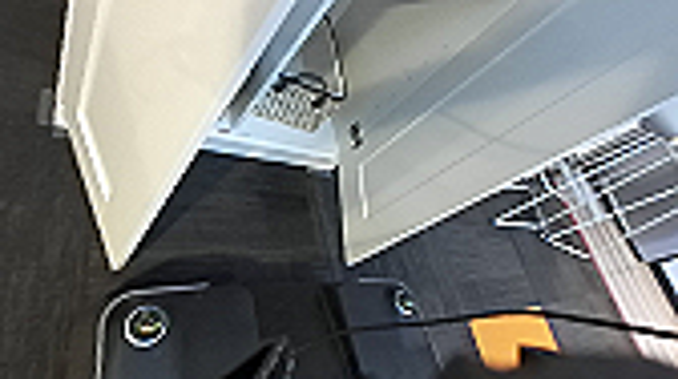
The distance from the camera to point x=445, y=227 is 155.1 cm.
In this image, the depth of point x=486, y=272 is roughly 156.7 cm.
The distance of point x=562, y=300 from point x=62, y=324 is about 208.4 cm.
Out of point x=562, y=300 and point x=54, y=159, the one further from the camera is point x=562, y=300.
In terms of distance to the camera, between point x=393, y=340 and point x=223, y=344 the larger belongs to point x=393, y=340.
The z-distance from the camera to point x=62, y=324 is 65.9 cm.
